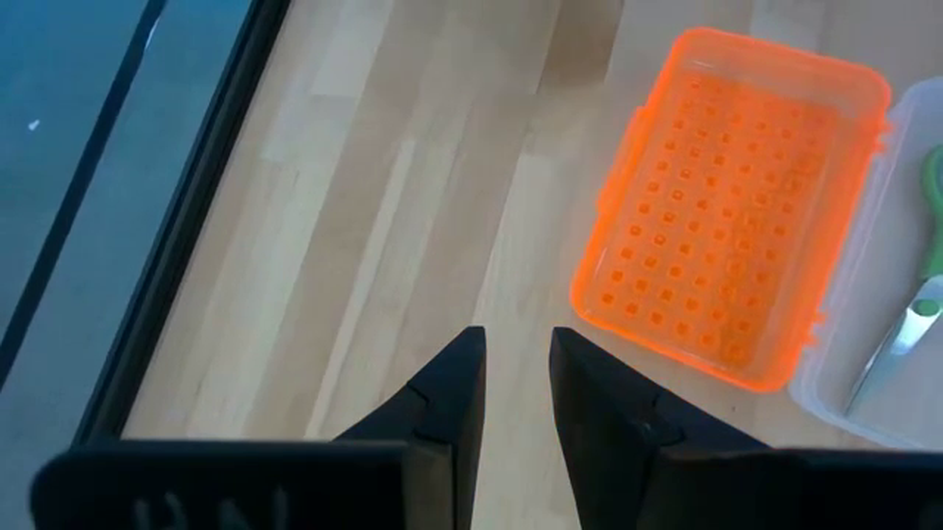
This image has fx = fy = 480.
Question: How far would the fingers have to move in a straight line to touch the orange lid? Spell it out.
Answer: Twenty-seven centimetres

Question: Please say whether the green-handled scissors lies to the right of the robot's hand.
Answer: Yes

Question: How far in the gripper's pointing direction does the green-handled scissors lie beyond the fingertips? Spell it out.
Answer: Sixteen centimetres

